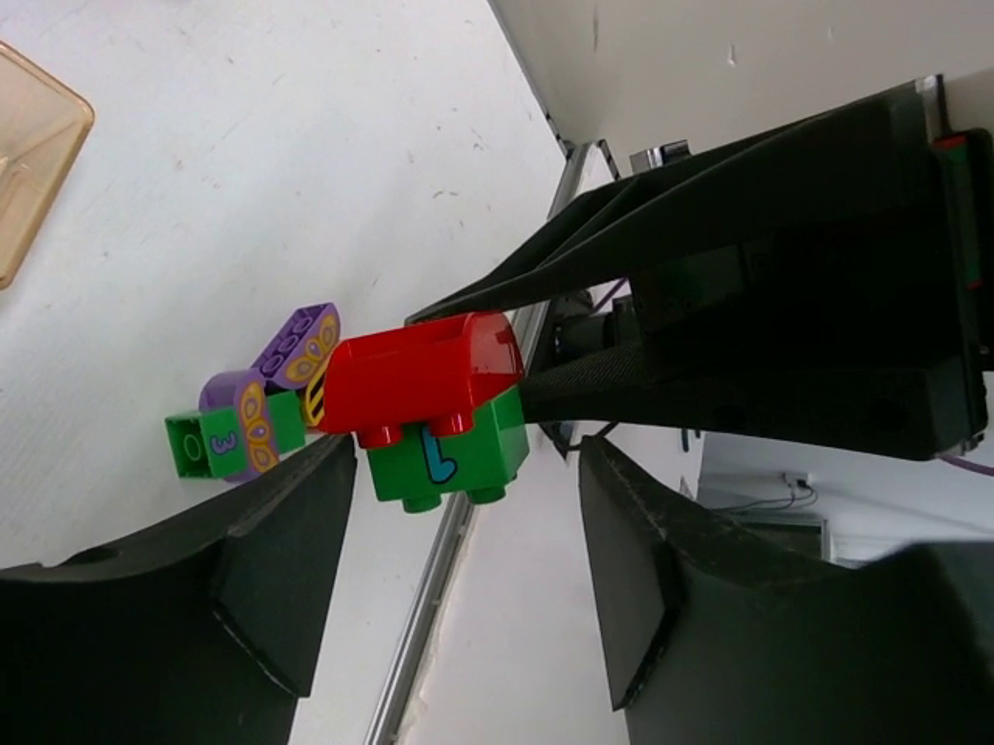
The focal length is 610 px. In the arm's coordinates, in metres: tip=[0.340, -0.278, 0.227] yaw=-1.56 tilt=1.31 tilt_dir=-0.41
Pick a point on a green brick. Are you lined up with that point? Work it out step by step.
Green brick: at (205, 443)
Spot straight below the gripper: (463, 447)
Gap right in the image ~ 0.044 m, ignoring height (the point only appears left of the landing spot because of the viewpoint)
Gap up in the image ~ 0.013 m
Image right, in the arm's axes = (cos(yaw), sin(yaw)) = (cos(-1.56), sin(-1.56)) = (0.011, -1.000)
Image up, in the arm's axes = (-sin(yaw), cos(yaw)) = (1.000, 0.011)
Move = gap right * image right + gap up * image up = 0.044 * (0.011, -1.000) + 0.013 * (1.000, 0.011) = (0.013, -0.044) m
New position = tip + move = (0.340, -0.278) + (0.013, -0.044) = (0.353, -0.322) m
Length of the move = sqrt(0.013**2 + (-0.044)**2) = 0.046 m
Lined up (within 0.02 m)? 0.046 >= 0.02, so no
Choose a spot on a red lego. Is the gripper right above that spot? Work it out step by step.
Red lego: at (432, 371)
Spot straight below the gripper: (463, 447)
Gap right in the image ~ -0.025 m
Gap up in the image ~ 0.013 m
Image right, in the arm's axes = (cos(yaw), sin(yaw)) = (cos(-1.56), sin(-1.56)) = (0.011, -1.000)
Image up, in the arm's axes = (-sin(yaw), cos(yaw)) = (1.000, 0.011)
Move = gap right * image right + gap up * image up = -0.025 * (0.011, -1.000) + 0.013 * (1.000, 0.011) = (0.013, 0.025) m
New position = tip + move = (0.340, -0.278) + (0.013, 0.025) = (0.353, -0.253) m
Length of the move = sqrt(0.013**2 + 0.025**2) = 0.028 m
Lined up (within 0.02 m)? 0.028 >= 0.02, so no
